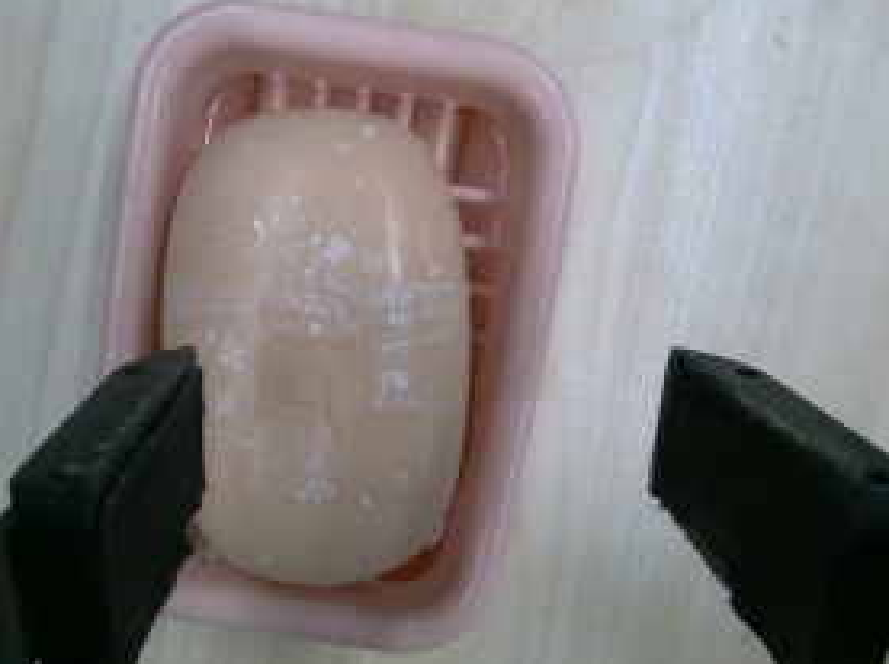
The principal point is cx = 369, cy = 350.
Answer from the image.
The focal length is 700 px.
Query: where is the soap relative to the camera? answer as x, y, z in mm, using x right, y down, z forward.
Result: (-9, -1, 119)
